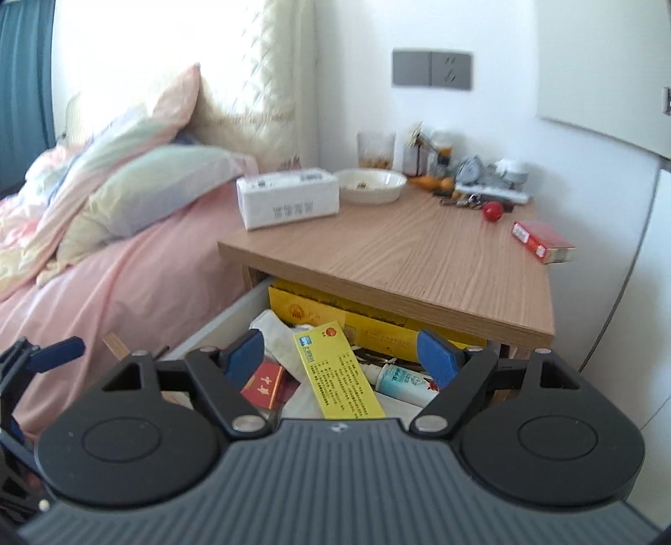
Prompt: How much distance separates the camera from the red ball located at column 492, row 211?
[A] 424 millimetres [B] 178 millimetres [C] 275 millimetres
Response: A

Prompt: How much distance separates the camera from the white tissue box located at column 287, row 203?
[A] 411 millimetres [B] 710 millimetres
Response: A

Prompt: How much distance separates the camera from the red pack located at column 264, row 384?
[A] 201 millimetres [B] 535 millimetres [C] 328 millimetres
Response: C

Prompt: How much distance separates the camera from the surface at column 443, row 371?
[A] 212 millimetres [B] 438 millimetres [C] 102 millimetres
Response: C

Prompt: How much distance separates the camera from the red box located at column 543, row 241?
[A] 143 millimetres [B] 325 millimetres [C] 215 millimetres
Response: B

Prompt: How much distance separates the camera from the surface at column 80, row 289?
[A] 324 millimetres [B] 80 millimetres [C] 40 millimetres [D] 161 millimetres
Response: A

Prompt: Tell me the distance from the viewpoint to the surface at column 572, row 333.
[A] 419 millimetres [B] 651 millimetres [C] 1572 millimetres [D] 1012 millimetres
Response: B

